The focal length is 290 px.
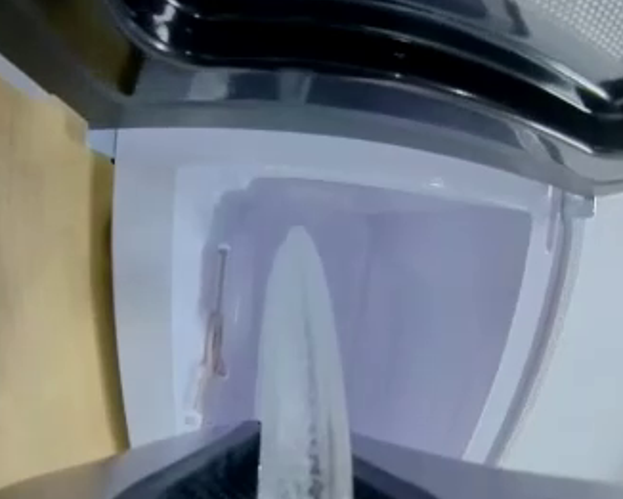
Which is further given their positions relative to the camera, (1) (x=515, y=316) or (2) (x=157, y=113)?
(1) (x=515, y=316)

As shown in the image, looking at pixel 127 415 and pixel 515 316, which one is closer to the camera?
pixel 127 415

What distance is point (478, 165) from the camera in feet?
0.411

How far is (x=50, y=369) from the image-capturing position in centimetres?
8.4

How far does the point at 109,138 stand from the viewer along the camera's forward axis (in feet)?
0.338

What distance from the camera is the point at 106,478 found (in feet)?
0.158

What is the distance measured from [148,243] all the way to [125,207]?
0.77 inches

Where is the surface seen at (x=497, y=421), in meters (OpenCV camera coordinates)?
(0.120, 0.102, 0.149)

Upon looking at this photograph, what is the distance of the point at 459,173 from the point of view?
0.424 feet

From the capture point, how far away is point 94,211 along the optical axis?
0.115 m

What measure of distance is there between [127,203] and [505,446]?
261mm

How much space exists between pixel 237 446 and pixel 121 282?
0.291ft

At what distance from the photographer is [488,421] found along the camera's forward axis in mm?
148

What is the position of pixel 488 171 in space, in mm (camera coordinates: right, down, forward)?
(84, -38, 129)

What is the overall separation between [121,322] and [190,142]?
0.088m

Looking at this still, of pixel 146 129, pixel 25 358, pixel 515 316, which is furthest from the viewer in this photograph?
pixel 515 316

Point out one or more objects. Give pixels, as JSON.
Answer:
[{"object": "glass turntable plate", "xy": [304, 412]}]

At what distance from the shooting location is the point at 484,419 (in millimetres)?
147
